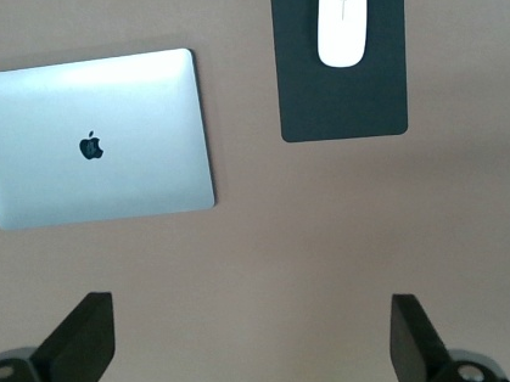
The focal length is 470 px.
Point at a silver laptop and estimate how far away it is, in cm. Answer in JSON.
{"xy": [97, 140], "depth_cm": 61.9}
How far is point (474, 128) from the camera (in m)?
0.616
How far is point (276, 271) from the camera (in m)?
0.661
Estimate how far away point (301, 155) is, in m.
0.626
